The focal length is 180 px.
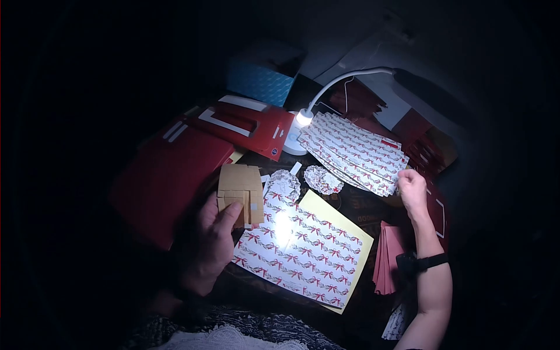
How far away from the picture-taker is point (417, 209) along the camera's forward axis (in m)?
0.29

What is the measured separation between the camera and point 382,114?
0.73 meters

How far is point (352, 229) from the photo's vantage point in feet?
1.31

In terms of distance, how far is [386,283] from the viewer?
0.32 m

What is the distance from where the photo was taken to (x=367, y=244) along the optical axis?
0.40 metres

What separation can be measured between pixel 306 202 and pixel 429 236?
0.911 feet

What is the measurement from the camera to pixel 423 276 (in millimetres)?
229

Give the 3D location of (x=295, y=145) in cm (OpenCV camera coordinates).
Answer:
(0.4, -7.3, 44.5)

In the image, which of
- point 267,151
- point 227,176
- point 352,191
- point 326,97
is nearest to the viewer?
point 227,176

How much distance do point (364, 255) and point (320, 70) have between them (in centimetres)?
74.0

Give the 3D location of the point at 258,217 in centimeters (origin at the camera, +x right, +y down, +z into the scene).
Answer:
(-5.2, 6.4, 25.9)

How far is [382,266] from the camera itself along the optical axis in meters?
0.36

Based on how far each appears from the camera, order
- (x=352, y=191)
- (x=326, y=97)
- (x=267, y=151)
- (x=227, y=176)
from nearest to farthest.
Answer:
(x=227, y=176) < (x=267, y=151) < (x=352, y=191) < (x=326, y=97)

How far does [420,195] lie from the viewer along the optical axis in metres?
0.30

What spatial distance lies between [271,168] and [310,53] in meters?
0.58

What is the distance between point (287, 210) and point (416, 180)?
28.8cm

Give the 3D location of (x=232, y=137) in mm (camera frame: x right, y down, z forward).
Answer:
(-136, -84, 377)

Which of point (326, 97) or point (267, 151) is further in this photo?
point (326, 97)

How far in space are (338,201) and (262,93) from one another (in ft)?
1.27

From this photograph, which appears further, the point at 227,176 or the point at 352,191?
the point at 352,191

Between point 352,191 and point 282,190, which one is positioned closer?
point 282,190

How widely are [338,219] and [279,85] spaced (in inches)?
15.77

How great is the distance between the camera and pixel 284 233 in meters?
0.34
